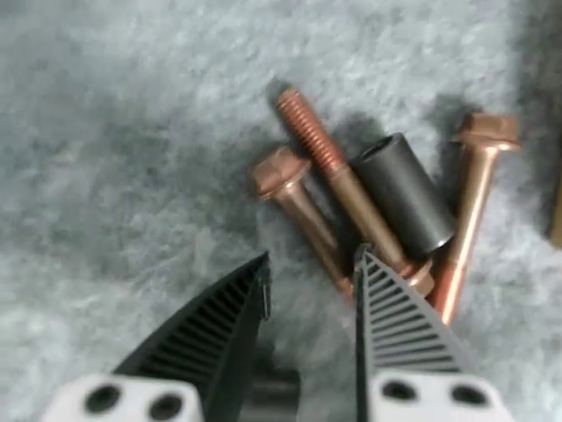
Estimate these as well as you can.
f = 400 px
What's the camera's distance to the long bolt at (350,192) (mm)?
About 122 millimeters
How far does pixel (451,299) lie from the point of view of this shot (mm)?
About 129 millimeters
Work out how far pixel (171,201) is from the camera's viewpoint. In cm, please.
About 12.8 centimeters
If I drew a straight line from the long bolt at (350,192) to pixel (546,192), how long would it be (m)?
About 0.072 meters
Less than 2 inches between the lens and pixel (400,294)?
No
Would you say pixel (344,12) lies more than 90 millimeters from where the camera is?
Yes
